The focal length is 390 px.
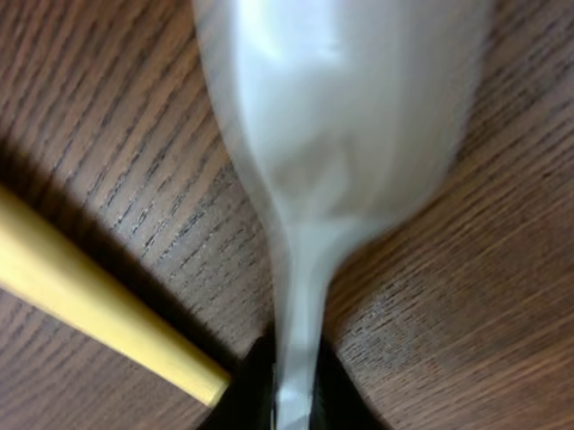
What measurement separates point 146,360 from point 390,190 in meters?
0.07

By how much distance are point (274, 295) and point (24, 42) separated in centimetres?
7.0

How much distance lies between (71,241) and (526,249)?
0.10 metres

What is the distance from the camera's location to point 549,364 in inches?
3.57

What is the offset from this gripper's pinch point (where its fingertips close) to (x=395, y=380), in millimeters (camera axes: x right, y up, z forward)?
(27, -8, 3)

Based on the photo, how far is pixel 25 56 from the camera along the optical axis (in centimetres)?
7.1

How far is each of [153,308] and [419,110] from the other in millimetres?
75

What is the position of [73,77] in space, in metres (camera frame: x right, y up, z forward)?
(-0.040, 0.026, 0.073)

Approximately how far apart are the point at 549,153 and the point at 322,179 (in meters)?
0.04

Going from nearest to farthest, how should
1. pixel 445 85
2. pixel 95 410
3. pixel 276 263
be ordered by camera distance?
pixel 445 85, pixel 276 263, pixel 95 410

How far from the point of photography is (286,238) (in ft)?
0.27

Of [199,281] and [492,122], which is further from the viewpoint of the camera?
[199,281]

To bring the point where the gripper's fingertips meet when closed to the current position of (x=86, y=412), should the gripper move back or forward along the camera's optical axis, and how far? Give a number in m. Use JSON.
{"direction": "forward", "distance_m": 0.024}

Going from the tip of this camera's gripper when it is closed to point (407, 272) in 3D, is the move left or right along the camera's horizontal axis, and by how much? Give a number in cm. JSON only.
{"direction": "right", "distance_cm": 2.5}

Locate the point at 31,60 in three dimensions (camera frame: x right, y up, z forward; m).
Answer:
(-0.047, 0.029, 0.072)

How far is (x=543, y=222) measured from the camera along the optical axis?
0.245ft

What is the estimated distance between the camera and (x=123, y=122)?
75 millimetres

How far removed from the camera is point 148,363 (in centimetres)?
9.9

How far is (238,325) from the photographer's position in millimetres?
96

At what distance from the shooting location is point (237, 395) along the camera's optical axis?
0.211ft

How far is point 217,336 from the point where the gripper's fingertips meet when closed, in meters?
0.02

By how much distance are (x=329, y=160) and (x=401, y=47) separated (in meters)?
0.02

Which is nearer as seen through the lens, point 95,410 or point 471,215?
point 471,215

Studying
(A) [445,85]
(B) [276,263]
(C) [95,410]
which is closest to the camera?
(A) [445,85]

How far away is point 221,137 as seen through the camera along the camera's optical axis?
0.243 ft

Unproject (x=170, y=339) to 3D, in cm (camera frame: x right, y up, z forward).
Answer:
(-2.9, -3.1, 9.6)
